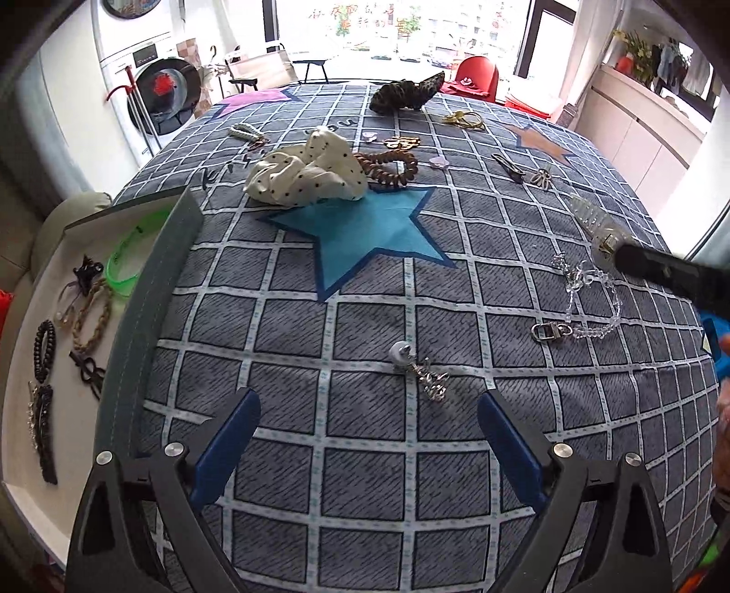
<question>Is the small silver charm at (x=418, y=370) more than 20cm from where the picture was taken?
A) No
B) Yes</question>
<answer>A</answer>
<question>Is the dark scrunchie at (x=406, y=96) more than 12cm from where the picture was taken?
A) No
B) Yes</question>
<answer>B</answer>
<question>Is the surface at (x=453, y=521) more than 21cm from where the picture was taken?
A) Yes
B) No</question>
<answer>B</answer>
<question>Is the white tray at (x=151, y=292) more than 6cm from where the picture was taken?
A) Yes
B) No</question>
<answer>A</answer>
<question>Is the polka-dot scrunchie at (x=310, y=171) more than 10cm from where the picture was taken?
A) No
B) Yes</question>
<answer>B</answer>
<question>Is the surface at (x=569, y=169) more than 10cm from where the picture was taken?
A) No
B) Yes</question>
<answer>B</answer>
